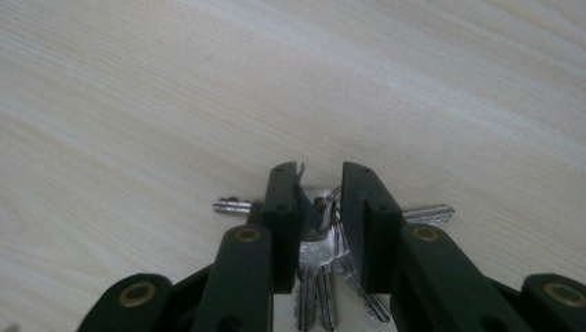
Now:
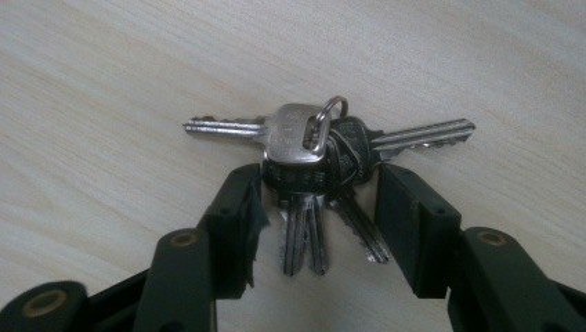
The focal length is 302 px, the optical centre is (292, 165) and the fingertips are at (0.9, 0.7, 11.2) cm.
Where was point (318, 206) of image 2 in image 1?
[326, 272]
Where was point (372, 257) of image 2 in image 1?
[375, 317]
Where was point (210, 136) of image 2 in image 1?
[234, 214]
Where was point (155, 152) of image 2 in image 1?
[188, 227]
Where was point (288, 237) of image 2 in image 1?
[301, 299]
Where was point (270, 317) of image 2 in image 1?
out of view
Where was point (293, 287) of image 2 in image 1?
out of view
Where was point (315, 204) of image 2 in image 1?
[323, 270]
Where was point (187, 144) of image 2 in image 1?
[215, 220]
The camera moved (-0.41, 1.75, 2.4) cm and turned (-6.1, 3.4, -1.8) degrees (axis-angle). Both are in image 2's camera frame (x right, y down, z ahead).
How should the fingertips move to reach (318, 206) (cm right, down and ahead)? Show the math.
Match in image 1: (326, 272)
Lens distortion: small
Corrected for the turn = (326, 272) rotated by (6.1, -3.4, 1.8) degrees = (304, 237)
Parallax in y = 237 - 206 = 31 px
Pixels from centre = 237 - 165 = 72 px
Depth = (focal length · move down - pixels from centre · move ahead) / parallax = (302 · 1.75 - 72 · 2.4) / 31 = (528.5 - 172.8) / 31 = 355.7 / 31 = 11.5 cm
Right of the camera = (x - centre x) · depth / focal length = (318 - 292) · 11.5 / 302 = 1.0 cm
Down from the camera = (y - centre y) · depth / focal length = (206 - 165) · 11.5 / 302 = 1.6 cm
From the fingertips = (right, down, depth) - fingertips = (1.0, 1.6, 11.5) - (0.9, 0.7, 11.2) = (0.1, 0.9, 0.3) cm
Between the fingers? yes
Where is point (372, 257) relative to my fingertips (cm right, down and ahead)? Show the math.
Match in image 1: (375, 317)
Lens distortion: small
Corrected for the turn = (375, 317) rotated by (6.1, -3.4, 1.8) degrees = (349, 279)
Parallax in x = 349 - 372 = -23 px
Pixels from centre = 349 - 292 = 57 px
Depth = (focal length · move right - pixels from centre · move ahead) / parallax = (302 · (-0.41) - 57 · 2.4) / (-23) = (-123.82 - 136.8) / (-23) = -260.62 / (-23) = 11.3 cm
Right of the camera = (x - centre x) · depth / focal length = (372 - 292) · 11.3 / 302 = 3.0 cm
Down from the camera = (y - centre y) · depth / focal length = (257 - 165) · 11.3 / 302 = 3.4 cm
From the fingertips = (right, down, depth) - fingertips = (3.0, 3.4, 11.3) - (0.9, 0.7, 11.2) = (2.1, 2.7, 0.1) cm
Between the fingers? no
